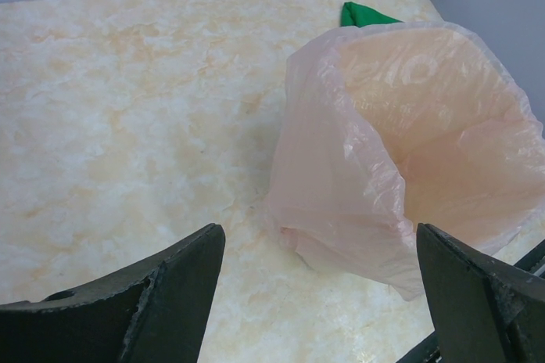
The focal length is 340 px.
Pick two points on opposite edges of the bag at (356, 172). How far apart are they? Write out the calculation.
Physical span ≈ 29.3 cm
Opposite edges: (271, 220), (514, 84)
Apparent span = √((514 − 271)² + (220 − 84)²) = 278 px
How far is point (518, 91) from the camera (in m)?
0.341
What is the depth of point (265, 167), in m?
0.518
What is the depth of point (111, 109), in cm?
47.0
